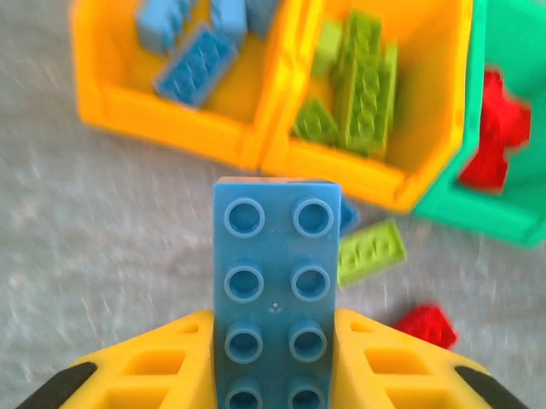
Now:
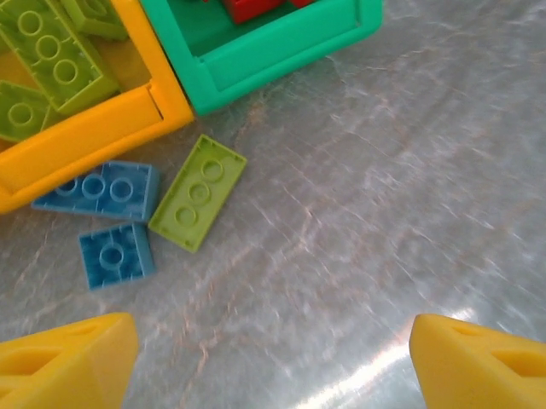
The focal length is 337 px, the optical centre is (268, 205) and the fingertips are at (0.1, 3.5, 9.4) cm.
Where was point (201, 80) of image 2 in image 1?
[435, 201]
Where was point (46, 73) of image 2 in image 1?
[354, 113]
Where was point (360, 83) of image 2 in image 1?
[487, 265]
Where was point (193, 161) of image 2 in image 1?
[375, 231]
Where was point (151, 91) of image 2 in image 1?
[408, 182]
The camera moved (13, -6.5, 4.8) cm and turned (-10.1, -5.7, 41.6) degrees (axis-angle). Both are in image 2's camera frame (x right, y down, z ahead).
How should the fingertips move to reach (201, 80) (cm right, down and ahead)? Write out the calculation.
Match in image 1: (435, 201)
Lens distortion: small
Corrected for the turn = (435, 201) rotated by (10.1, 5.7, -41.6) degrees = (413, 9)
Disparity in x = 413 - 201 = 212 px
Pixels from centre = 413 - 268 = 145 px
Depth = (focal length * move right - pixels from centre * move ahead) / disparity = (337 * 13 - 145 * 4.8) / 212 = (4381 - 696) / 212 = 3685 / 212 = 17.4 cm
Right of the camera = (x - centre x) * depth / focal length = (201 - 268) * 17.4 / 337 = -3.5 cm
Down from the camera = (y - centre y) * depth / focal length = (80 - 205) * 17.4 / 337 = -6.5 cm
Offset = (right, down, depth) - fingertips = (-3.5, -6.5, 17.4) - (0.1, 3.5, 9.4) = (-3.6, -10.0, 8.0) cm
Is that point where the fingertips would close? no
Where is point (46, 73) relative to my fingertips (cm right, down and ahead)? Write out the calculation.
Match in image 1: (354, 113)
Lens distortion: small
Corrected for the turn = (354, 113) rotated by (10.1, 5.7, -41.6) degrees = (282, -3)
Disparity in x = 282 - 46 = 236 px
Pixels from centre = 282 - 268 = 14 px
Depth = (focal length * move right - pixels from centre * move ahead) / disparity = (337 * 13 - 14 * 4.8) / 236 = (4381 - 67.2) / 236 = 4313.8 / 236 = 18.3 cm
Right of the camera ≈ -12.2 cm
Down from the camera ≈ -7.3 cm
Offset = (right, down, depth) - fingertips = (-12.2, -7.3, 18.3) - (0.1, 3.5, 9.4) = (-12.3, -10.8, 8.9) cm
Is that point where the fingertips would close? no
